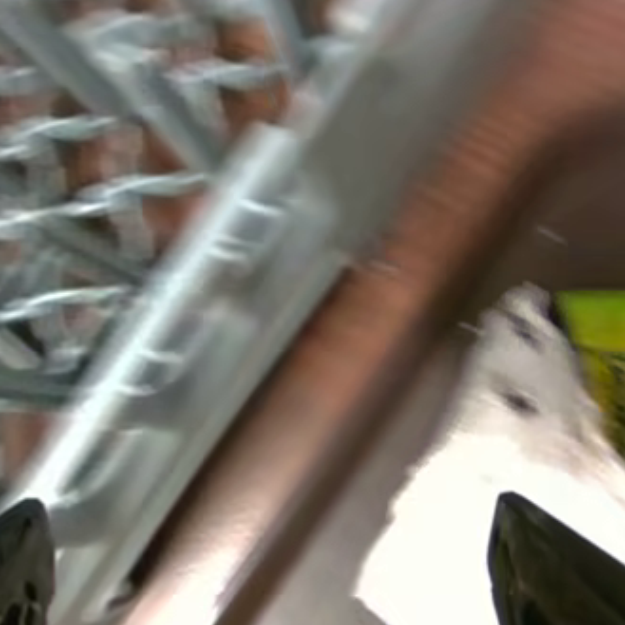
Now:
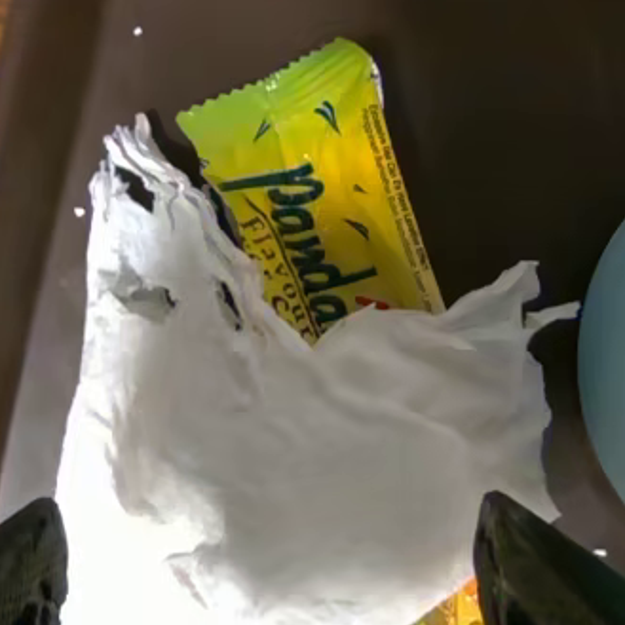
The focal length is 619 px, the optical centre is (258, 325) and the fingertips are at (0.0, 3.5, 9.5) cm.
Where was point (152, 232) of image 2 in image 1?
[531, 363]
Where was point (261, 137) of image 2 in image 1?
[619, 331]
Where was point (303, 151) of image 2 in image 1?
out of view
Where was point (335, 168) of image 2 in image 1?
out of view
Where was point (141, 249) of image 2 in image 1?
[520, 370]
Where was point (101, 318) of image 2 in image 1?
[472, 399]
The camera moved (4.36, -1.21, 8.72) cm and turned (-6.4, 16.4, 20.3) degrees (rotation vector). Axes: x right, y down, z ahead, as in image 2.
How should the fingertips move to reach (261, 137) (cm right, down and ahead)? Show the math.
In image 1: (619, 331)
Lens distortion: small
Corrected for the turn = (619, 331) rotated by (6.4, -16.4, -20.3) degrees = (388, 181)
Parallax in x = 388 - 261 = 127 px
Pixels from centre = 388 - 258 = 130 px
Depth = (focal length · move right - pixels from centre · move ahead) / parallax = (619 · 4.36 - 130 · 8.72) / 127 = (2698.84 - 1133.6) / 127 = 1565.24 / 127 = 12.3 cm
Right of the camera = (x - centre x) · depth / focal length = (261 - 258) · 12.3 / 619 = 0.1 cm
Down from the camera = (y - centre y) · depth / focal length = (137 - 325) · 12.3 / 619 = -3.7 cm
From the fingertips = (right, down, depth) - fingertips = (0.1, -3.7, 12.3) - (0.0, 3.5, 9.5) = (0.1, -7.2, 2.8) cm
Between the fingers? no
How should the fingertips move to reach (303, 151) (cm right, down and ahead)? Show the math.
In image 1: out of view, so can't triangulate
Depth by eye ≈ 13.2 cm
Right of the camera = (x - centre x) · depth / focal length = (303 - 258) · 13.2 / 619 = 1.0 cm
Down from the camera = (y - centre y) · depth / focal length = (151 - 325) · 13.2 / 619 = -3.7 cm
From the fingertips = (right, down, depth) - fingertips = (1.0, -3.7, 13.2) - (0.0, 3.5, 9.5) = (1.0, -7.2, 3.7) cm
Between the fingers? no
